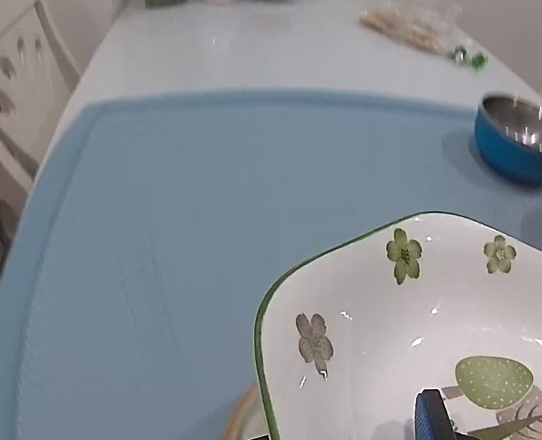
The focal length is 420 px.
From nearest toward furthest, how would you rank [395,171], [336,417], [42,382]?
[336,417]
[42,382]
[395,171]

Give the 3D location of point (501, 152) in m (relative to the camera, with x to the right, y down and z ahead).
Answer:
(0.235, -0.079, 0.391)

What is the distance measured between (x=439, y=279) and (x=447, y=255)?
1.1 cm

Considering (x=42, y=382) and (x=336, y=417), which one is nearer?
(x=336, y=417)

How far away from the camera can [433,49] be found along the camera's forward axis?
70.9 cm

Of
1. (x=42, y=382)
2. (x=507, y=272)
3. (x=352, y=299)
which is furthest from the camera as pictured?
(x=42, y=382)

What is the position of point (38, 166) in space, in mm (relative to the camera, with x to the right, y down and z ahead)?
(-323, -84, 518)

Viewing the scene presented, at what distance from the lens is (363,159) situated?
40.9 cm

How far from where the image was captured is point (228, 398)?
0.761 feet

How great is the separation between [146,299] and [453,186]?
303 millimetres

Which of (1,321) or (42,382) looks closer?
(42,382)

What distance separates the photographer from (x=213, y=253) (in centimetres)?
31.2

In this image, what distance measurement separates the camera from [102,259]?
303 mm

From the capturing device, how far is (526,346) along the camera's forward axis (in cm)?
14.4

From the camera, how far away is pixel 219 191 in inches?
14.21

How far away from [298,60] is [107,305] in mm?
464

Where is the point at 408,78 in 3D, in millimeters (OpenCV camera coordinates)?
(198, -222, 599)

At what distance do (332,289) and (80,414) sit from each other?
0.606 ft

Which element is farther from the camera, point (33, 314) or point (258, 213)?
point (258, 213)

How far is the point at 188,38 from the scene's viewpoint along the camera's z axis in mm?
662

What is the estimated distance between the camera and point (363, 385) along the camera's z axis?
0.402 feet

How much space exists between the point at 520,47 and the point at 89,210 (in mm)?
1264

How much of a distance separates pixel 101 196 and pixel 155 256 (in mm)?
92
